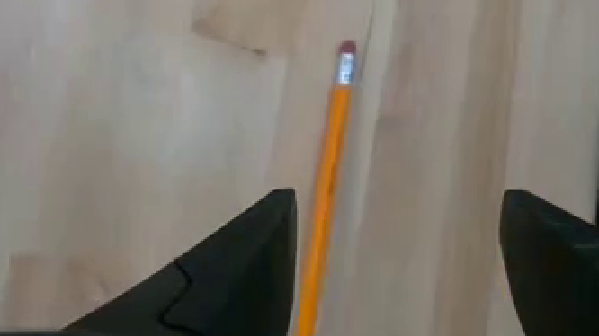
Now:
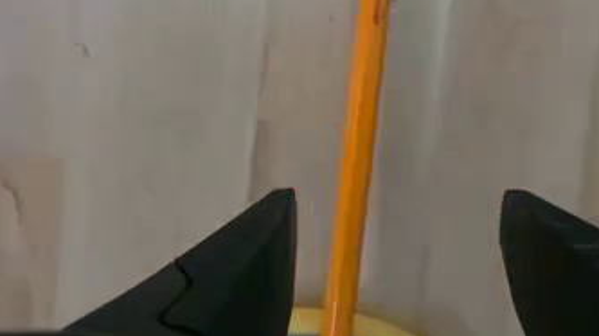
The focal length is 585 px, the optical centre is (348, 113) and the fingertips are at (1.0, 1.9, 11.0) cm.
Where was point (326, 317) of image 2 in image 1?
out of view
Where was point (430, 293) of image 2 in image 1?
out of view
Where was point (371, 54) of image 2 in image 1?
[325, 209]
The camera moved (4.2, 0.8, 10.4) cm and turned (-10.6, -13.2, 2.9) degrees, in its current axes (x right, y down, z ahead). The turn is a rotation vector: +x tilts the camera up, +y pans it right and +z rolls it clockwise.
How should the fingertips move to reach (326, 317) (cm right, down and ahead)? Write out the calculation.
Match in image 1: out of view, so can't triangulate
Estimated depth ≈ 13.9 cm
Right of the camera = (x − centre x) × depth ÷ focal length = (326 − 348) × 13.9 ÷ 585 = -0.5 cm
Down from the camera = (y − centre y) × depth ÷ focal length = (317 − 113) × 13.9 ÷ 585 = 4.8 cm
Offset = (right, down, depth) − fingertips = (-0.5, 4.8, 13.9) − (1.0, 1.9, 11.0) = (-1.5, 2.9, 2.9) cm
Between the fingers? no
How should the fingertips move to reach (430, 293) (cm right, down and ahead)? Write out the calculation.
Match in image 1: out of view, so can't triangulate
Estimated depth ≈ 15.6 cm
Right of the camera = (x − centre x) × depth ÷ focal length = (430 − 348) × 15.6 ÷ 585 = 2.2 cm
Down from the camera = (y − centre y) × depth ÷ focal length = (293 − 113) × 15.6 ÷ 585 = 4.8 cm
Offset = (right, down, depth) − fingertips = (2.2, 4.8, 15.6) − (1.0, 1.9, 11.0) = (1.2, 2.9, 4.6) cm
Between the fingers? no
